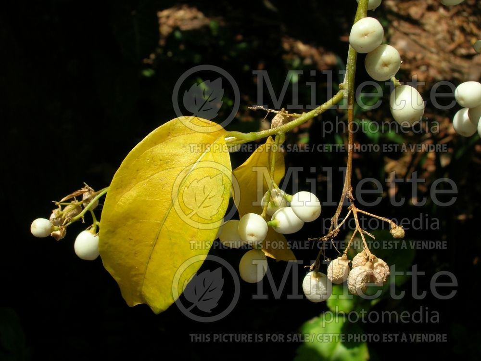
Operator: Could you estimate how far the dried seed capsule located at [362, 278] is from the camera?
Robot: Roughly 15.3 centimeters.
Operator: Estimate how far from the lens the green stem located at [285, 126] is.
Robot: The depth is 15.1 centimeters.
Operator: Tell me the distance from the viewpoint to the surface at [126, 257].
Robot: About 15.4 centimeters.
